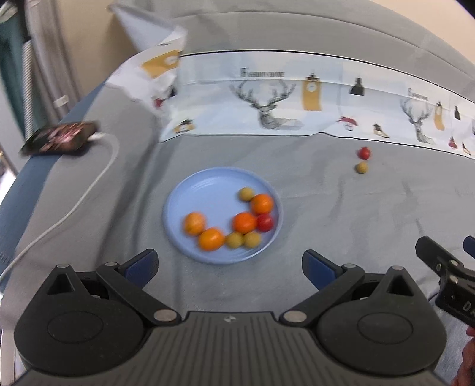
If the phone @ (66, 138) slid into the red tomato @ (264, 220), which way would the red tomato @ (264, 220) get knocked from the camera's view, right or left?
Right.

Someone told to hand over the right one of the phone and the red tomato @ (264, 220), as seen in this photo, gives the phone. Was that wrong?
Yes.

